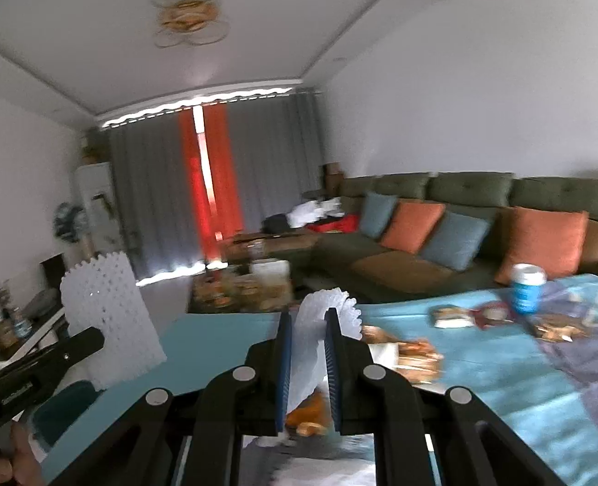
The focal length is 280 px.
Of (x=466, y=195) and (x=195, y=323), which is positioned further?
(x=466, y=195)

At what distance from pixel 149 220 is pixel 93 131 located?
1.62 m

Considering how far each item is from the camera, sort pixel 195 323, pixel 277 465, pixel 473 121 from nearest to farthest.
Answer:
pixel 277 465 → pixel 195 323 → pixel 473 121

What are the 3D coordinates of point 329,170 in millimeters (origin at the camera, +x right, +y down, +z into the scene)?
(414, -997, 3767)

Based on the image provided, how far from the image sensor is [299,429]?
0.772 feet

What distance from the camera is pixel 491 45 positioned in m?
1.24

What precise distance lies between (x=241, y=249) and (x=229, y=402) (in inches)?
99.56

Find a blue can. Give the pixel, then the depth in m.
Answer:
(527, 289), 0.337 m

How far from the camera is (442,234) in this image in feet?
5.19

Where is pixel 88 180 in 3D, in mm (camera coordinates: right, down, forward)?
(-2613, -799, 2735)

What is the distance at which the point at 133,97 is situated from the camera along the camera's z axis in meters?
2.74

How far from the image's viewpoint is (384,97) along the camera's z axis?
8.455 ft

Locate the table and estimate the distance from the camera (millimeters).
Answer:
[510,370], 249 millimeters

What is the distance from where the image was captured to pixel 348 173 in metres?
3.63

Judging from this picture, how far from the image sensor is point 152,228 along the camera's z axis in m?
3.54

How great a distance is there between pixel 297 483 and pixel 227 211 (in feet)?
12.59

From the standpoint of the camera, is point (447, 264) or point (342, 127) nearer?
point (447, 264)

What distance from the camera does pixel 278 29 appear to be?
2069 millimetres

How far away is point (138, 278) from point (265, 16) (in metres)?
3.55
